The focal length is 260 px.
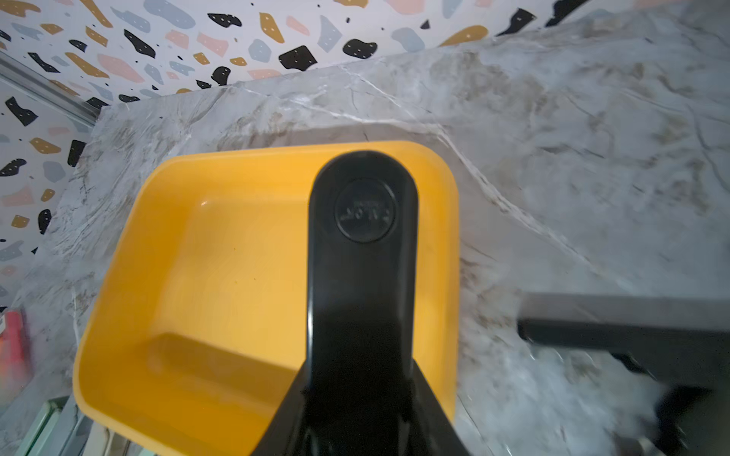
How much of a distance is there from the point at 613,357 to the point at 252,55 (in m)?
0.529

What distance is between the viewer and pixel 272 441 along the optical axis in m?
0.060

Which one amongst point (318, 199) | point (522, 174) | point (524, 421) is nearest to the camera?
point (318, 199)

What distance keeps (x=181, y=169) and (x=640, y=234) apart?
456 mm

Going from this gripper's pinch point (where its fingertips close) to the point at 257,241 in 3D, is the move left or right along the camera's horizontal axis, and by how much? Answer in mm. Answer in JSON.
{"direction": "left", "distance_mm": 125}

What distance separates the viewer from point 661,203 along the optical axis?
8.01 inches

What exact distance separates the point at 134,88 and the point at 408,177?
0.679 metres

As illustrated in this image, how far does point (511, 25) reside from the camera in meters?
0.301

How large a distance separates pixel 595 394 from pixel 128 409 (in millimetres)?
381

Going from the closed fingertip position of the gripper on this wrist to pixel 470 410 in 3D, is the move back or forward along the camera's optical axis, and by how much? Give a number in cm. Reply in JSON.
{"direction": "forward", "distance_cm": 10.8}

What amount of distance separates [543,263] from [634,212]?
79 millimetres

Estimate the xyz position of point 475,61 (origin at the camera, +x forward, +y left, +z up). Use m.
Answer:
(0.295, -0.134, 0.178)

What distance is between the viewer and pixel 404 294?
0.069 meters

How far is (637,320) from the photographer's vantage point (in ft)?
0.615

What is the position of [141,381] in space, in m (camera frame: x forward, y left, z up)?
(0.268, 0.229, -0.152)

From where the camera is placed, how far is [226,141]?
1.300ft

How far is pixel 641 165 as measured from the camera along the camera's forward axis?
0.215 metres

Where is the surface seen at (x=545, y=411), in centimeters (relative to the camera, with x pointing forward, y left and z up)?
(18.9, -13.8, -12.8)

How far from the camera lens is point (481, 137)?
0.874ft

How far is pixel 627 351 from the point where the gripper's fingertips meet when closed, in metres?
0.188

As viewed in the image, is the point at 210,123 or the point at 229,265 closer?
the point at 229,265

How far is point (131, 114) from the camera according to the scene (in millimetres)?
515

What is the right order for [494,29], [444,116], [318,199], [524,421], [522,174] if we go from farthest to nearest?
[494,29] > [444,116] > [522,174] > [524,421] > [318,199]

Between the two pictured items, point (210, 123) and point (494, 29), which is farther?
point (210, 123)

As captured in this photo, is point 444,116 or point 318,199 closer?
point 318,199

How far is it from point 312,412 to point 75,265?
1.927 feet

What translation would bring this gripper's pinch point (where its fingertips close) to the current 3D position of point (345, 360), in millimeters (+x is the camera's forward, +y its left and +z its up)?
(-26, 4, 17)
